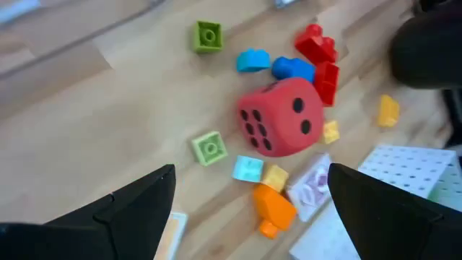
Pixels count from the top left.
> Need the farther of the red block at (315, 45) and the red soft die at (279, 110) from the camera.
the red block
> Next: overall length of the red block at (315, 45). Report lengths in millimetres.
approx. 66 millimetres
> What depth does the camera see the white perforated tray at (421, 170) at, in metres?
approx. 0.365 metres
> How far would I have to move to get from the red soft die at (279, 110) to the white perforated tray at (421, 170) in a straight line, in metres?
approx. 0.280 metres
